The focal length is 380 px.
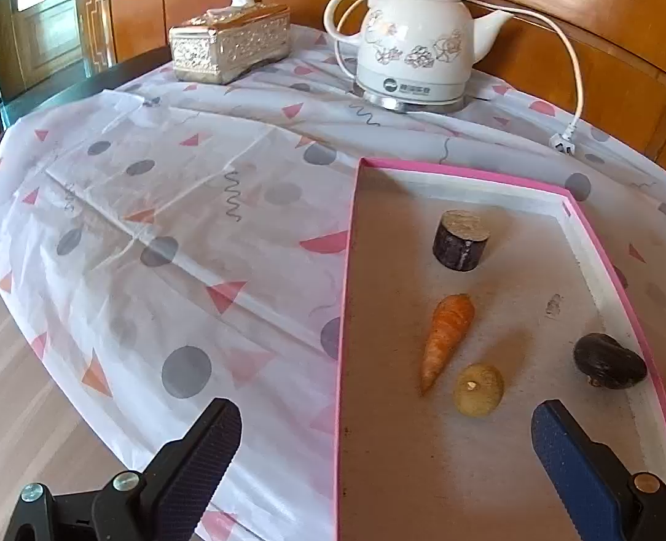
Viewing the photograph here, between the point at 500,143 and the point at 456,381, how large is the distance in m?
0.294

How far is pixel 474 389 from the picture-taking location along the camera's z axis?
16.7 centimetres

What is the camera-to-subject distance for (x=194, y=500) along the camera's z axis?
2.99 inches

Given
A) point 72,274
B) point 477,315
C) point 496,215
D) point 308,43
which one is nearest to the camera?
point 477,315

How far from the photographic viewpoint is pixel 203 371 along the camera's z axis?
19.7cm

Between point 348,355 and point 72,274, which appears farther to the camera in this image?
point 72,274

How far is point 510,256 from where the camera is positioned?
0.858 feet

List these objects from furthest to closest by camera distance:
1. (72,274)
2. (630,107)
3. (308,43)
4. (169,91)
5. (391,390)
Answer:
(308,43)
(169,91)
(630,107)
(72,274)
(391,390)

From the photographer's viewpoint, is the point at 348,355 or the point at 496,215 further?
the point at 496,215

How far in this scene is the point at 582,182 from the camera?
0.325m

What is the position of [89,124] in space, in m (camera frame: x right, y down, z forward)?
(-0.354, -0.209, 0.429)

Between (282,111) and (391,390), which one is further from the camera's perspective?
(282,111)

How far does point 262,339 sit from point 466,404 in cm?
11.7

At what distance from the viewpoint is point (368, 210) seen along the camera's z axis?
0.287m

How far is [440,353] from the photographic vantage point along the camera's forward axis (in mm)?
192

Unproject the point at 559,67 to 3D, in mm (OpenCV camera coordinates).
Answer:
(309, -300, 413)

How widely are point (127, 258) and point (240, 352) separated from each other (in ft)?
0.413

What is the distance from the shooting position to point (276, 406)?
0.185 meters

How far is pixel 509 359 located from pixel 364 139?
25.8 centimetres

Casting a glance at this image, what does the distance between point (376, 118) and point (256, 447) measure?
0.354 m

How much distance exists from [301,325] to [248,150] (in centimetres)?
21.1

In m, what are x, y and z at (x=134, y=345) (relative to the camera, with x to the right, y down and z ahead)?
(-0.124, 0.043, 0.208)

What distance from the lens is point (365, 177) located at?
29.6 cm
